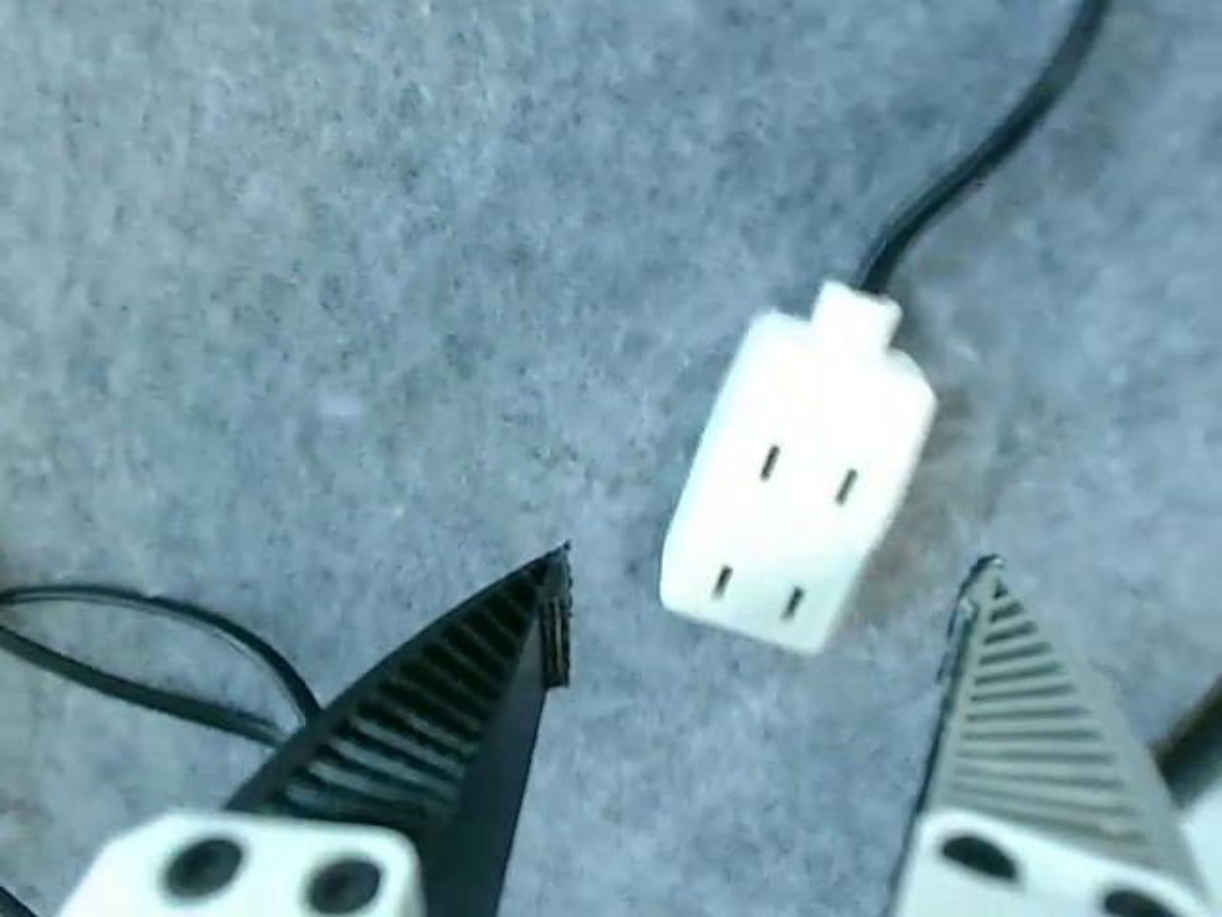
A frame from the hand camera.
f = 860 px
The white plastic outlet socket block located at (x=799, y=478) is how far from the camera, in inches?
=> 5.0 inches.
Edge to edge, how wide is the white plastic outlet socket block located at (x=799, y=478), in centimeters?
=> 3.1 centimeters.
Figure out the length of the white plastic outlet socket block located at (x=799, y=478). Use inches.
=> 2.2 inches.
